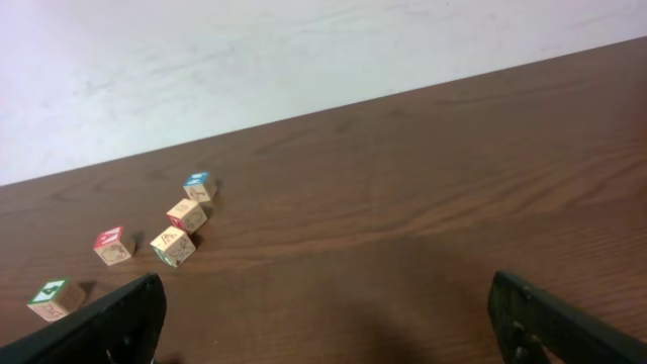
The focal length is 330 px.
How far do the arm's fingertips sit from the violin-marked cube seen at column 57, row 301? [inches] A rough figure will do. 14
